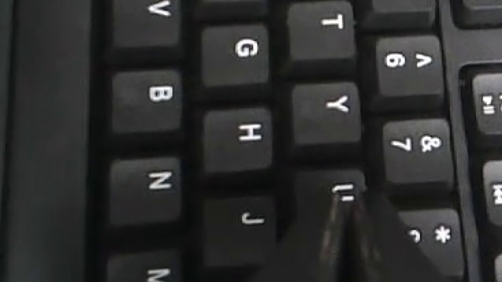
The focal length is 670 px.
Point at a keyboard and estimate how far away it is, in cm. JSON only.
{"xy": [234, 7], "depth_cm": 15.1}
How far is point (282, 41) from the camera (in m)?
0.150
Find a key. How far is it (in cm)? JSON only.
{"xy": [142, 185], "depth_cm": 14.0}
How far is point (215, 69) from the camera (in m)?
0.146
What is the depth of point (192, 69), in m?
0.148
